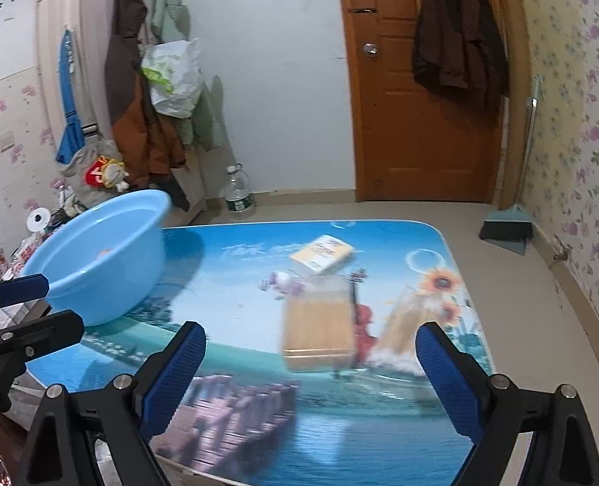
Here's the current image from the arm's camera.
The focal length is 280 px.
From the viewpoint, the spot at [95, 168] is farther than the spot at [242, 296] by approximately 53.1cm.
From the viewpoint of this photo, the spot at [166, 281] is 34.0cm away.
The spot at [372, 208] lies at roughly 155.9cm from the camera.
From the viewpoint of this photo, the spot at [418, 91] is 120.1cm away.
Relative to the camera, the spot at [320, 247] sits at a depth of 32.6cm.
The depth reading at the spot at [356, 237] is 37.4cm.
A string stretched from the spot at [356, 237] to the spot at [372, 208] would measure 124.8cm.
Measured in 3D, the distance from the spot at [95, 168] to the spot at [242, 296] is 97.2cm.
